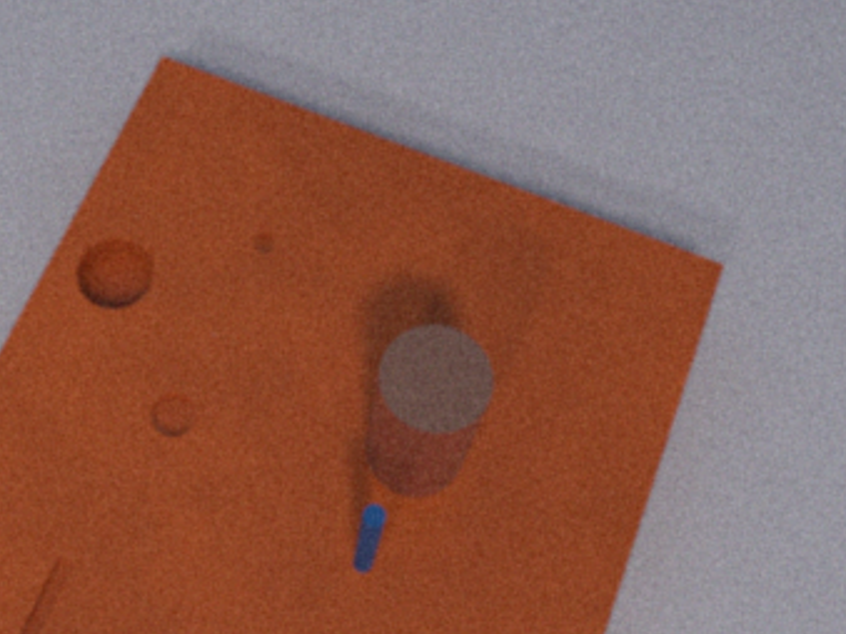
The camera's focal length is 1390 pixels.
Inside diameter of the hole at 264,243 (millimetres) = 7
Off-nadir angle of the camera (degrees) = 23
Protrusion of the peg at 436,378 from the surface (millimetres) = 65
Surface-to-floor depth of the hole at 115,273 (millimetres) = 13
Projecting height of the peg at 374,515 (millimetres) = 57
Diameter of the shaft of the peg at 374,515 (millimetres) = 6
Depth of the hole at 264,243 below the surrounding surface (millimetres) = 3
